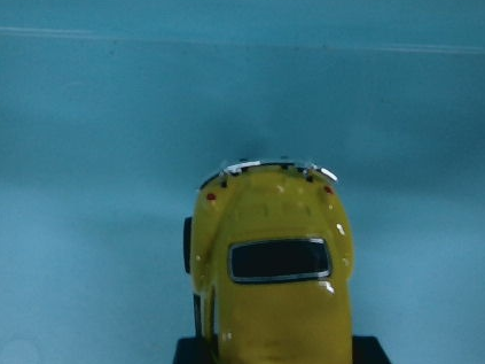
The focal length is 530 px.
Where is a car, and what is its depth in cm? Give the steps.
Location: (270, 253)
Opposite edges: (195, 306), (349, 304)
Size in pixels = sqrt((349 - 195)^2 + (306 - 304)^2) = 154 px
Actual size ≈ 4.2 cm
Distance = focal length * actual size / size in pixels = 530 * 4.2 / 154 = 14.5 cm
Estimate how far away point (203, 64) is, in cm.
18.6
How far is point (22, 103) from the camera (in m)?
0.18
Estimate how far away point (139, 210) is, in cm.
18.8
